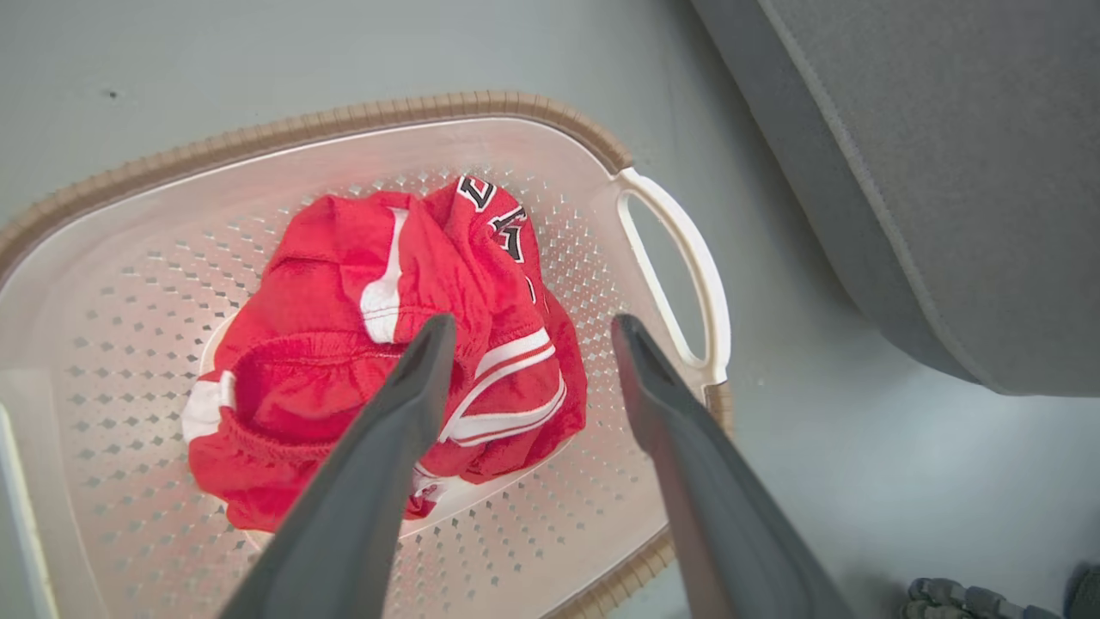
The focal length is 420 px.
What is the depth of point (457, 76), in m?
0.376
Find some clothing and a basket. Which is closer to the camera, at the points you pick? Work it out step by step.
Clothing: at (326, 257), depth ≈ 21.4 cm
Basket: at (343, 115), depth ≈ 18.3 cm
Depths: 18.3 < 21.4
Answer: basket
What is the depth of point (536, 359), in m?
0.223
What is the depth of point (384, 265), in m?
0.206
